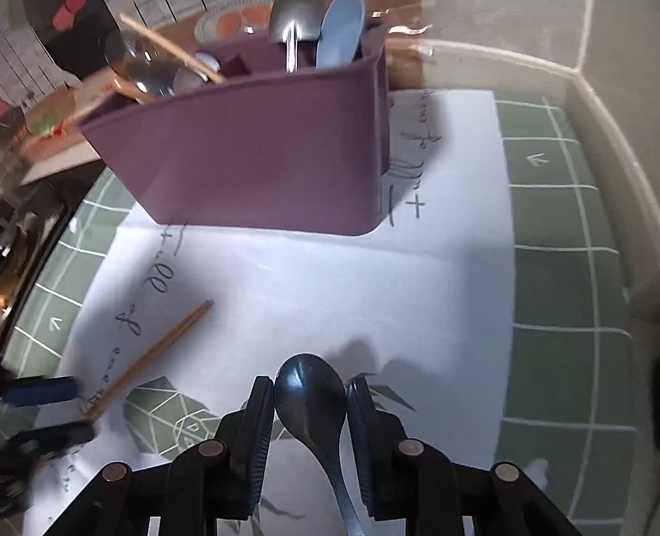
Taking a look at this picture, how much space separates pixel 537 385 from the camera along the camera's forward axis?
12.6 cm

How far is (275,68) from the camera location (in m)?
0.176

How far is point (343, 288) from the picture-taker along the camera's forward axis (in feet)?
0.579

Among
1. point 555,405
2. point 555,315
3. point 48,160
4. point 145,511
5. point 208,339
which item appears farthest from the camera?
point 48,160

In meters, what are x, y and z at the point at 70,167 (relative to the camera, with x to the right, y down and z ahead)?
(-0.388, -0.168, 0.361)

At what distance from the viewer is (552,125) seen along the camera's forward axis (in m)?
0.196

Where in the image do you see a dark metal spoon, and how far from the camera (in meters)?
[312,398], 0.118 meters

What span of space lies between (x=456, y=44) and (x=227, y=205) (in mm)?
240

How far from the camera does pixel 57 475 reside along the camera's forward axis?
0.131 m

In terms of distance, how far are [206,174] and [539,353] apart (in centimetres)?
20.2

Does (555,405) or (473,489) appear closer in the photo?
(473,489)

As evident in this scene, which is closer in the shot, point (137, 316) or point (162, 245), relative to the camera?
point (137, 316)

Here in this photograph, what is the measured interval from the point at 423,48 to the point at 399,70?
0.033 metres

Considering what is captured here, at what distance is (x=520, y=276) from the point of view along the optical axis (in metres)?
0.157

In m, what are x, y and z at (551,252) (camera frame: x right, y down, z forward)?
(0.127, -0.012, 0.155)

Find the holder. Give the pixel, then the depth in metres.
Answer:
(259,155), 0.153 metres

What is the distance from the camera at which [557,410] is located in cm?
11.6

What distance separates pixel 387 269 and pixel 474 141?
0.131m

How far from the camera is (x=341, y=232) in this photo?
0.635ft
